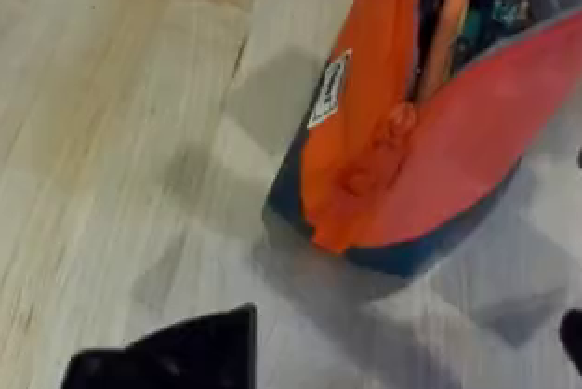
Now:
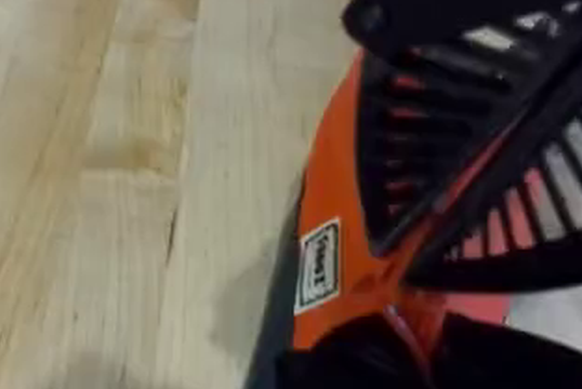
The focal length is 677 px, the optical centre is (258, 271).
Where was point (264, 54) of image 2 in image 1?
out of view
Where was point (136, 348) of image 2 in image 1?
[197, 140]
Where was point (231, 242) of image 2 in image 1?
[287, 70]
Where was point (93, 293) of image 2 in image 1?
[169, 94]
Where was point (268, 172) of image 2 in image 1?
[330, 15]
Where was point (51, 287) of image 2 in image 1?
[136, 85]
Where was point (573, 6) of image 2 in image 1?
out of view
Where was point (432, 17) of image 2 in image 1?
moved
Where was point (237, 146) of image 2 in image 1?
out of view
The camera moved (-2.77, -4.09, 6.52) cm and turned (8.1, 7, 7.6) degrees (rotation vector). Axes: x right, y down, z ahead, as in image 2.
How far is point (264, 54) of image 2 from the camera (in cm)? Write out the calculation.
Same point in image 1: out of view, so can't triangulate
Depth ≈ 38.1 cm
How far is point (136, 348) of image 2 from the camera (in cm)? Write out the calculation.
Same point in image 1: (197, 140)
Lens distortion: small
With the camera's turn undone = (197, 140) rotated by (-8.1, -7, -7.6) degrees = (103, 250)
Shift in y = 250 − 348 = -98 px
Pixels from centre = 250 − 271 = -21 px
Depth = (focal length × move down − pixels from centre × move ahead) ÷ shift = (677 × (-4.09) − (-21) × 6.52) ÷ (-98) = (-2768.93 − (-136.92)) ÷ (-98) = -2632.01 ÷ (-98) = 26.9 cm
